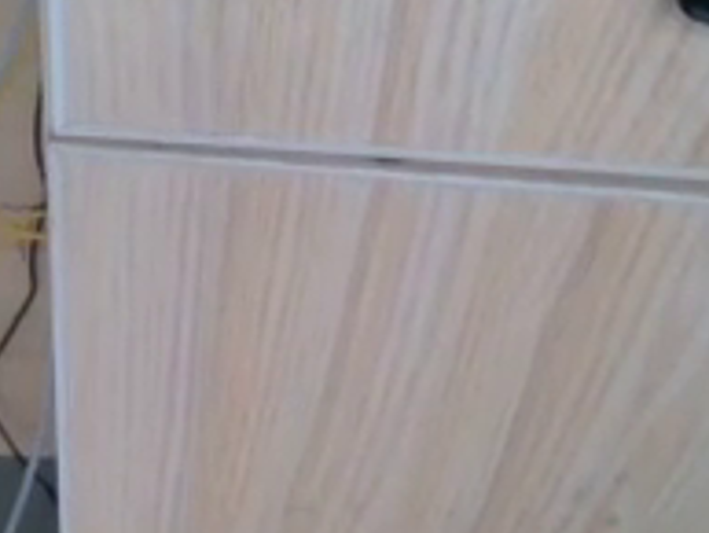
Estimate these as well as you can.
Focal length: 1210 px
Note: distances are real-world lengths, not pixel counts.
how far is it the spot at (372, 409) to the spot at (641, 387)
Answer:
2.8 inches
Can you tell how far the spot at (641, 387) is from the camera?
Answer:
13.0 inches
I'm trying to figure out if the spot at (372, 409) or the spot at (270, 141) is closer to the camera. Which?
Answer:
the spot at (270, 141)
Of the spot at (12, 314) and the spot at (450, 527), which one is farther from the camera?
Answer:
the spot at (12, 314)
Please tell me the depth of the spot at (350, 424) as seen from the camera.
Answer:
13.4 inches
